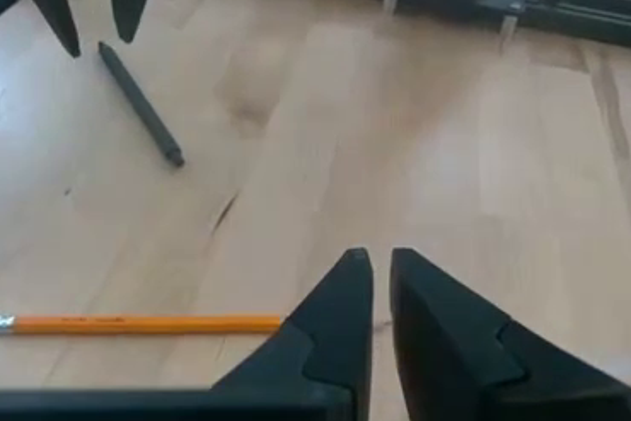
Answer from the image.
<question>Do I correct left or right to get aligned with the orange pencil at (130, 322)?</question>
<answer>left</answer>
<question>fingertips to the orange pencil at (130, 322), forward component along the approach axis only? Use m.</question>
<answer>0.117m</answer>
